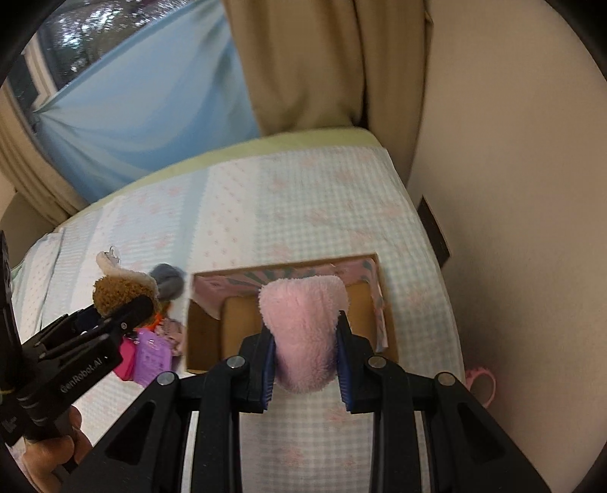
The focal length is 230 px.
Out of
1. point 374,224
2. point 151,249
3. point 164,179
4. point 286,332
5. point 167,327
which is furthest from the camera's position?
point 164,179

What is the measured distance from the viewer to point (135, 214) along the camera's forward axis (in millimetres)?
620

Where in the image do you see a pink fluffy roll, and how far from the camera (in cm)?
[304, 326], 9.9 cm

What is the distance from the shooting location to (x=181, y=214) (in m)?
0.572

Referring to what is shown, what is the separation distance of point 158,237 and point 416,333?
2.112 feet

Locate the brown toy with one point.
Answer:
(121, 292)

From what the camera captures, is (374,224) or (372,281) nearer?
(372,281)

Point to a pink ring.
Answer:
(482, 383)

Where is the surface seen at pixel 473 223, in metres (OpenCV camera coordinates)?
(0.403, -0.083, 0.450)

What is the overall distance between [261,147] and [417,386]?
729mm

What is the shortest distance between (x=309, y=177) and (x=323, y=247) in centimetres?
20.9

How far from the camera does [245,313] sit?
0.408 m

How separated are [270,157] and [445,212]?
1.716 ft

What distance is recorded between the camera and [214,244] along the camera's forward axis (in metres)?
0.503

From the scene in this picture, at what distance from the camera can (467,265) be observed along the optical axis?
0.494 metres

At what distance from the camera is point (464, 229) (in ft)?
1.609

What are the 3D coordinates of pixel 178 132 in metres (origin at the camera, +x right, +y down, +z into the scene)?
(-0.530, -0.532, 0.781)

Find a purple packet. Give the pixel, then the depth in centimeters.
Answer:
(152, 357), 36.8 centimeters

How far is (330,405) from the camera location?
31.4 cm

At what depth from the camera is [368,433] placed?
27.8 cm

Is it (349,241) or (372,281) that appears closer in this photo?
(372,281)
